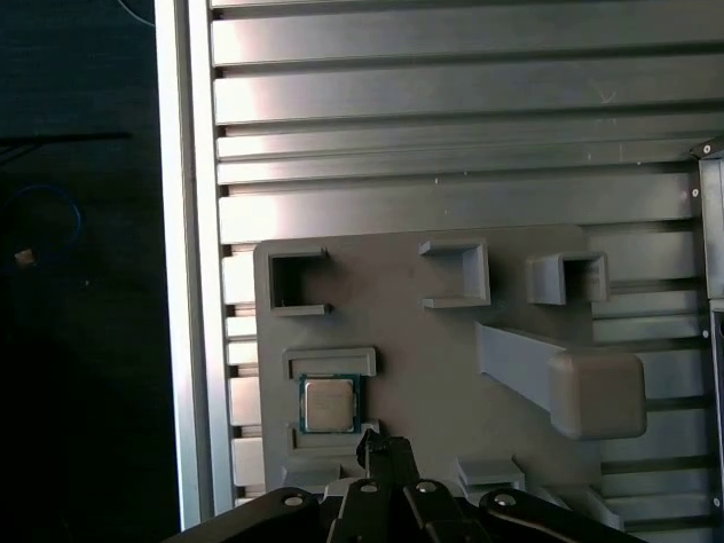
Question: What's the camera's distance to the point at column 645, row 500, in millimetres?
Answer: 296

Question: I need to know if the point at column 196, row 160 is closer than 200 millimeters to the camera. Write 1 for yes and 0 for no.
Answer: 0

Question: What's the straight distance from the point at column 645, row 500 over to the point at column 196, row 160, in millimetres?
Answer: 375

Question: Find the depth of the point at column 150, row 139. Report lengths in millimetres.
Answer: 1162

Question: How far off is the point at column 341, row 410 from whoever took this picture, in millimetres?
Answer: 277

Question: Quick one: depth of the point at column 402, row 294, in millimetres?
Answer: 293

